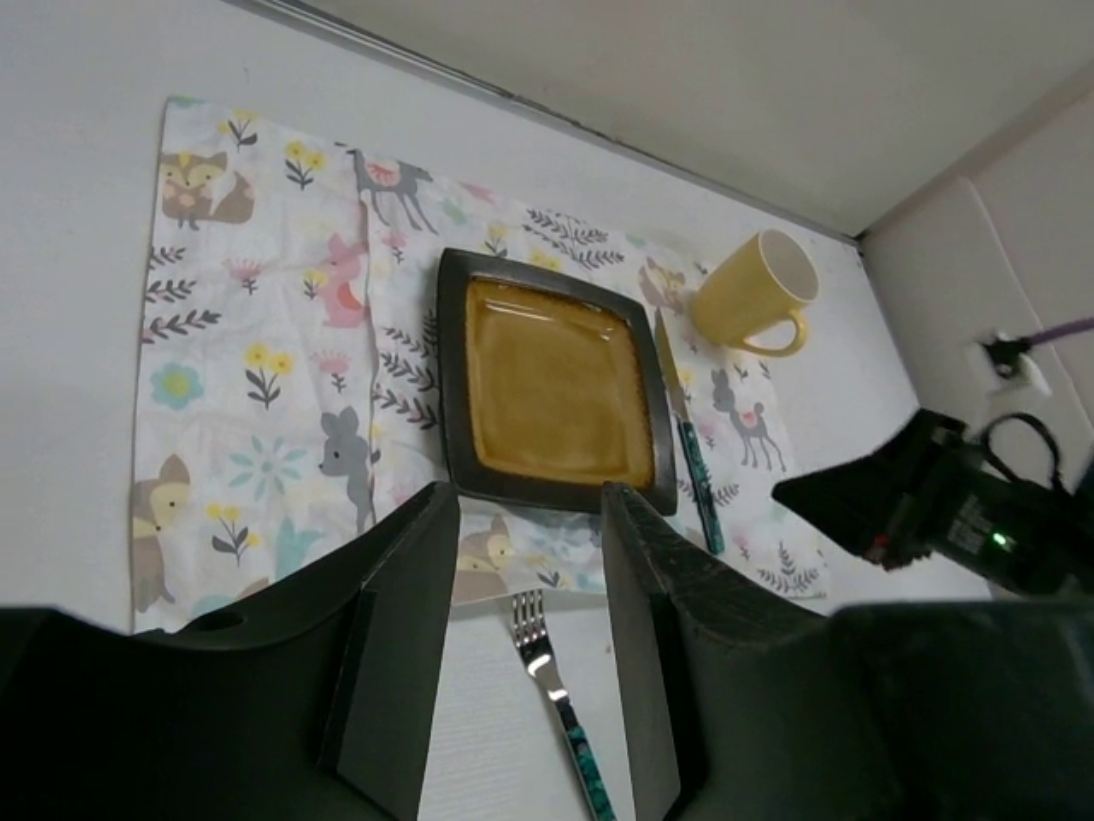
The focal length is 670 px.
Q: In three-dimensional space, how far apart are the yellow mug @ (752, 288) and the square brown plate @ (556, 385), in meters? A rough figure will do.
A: 0.21 meters.
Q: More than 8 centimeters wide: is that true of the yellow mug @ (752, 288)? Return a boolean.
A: True
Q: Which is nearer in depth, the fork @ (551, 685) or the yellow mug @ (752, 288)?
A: The fork.
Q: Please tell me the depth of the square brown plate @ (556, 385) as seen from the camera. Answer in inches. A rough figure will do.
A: 20 inches.
